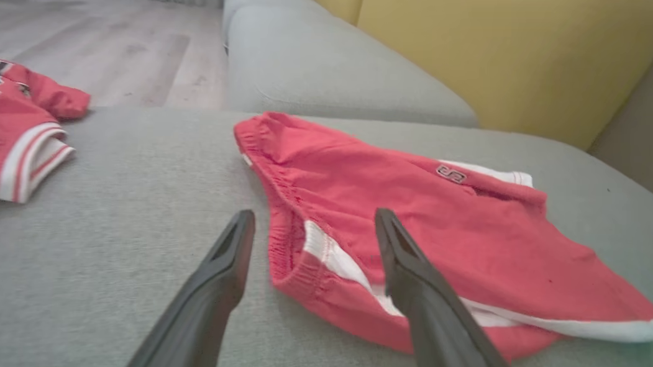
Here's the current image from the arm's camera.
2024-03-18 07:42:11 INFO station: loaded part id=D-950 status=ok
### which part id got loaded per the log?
D-950

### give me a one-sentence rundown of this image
A two-fingered gripper is held over a crumpled red garment with white trim on a grey upholstered surface, with another red and white piece of fabric at the left edge.

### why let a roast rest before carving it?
Resting lets the juices settle so less runs out when you cut it.

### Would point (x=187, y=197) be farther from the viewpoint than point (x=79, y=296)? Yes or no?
Yes

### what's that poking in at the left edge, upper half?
red fabric with a white striped cuff

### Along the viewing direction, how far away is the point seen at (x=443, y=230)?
It's roughly 24.1 cm from the lens.

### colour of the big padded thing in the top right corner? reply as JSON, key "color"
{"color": "yellow"}

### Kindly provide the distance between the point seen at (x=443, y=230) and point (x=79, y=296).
About 24.8 cm.

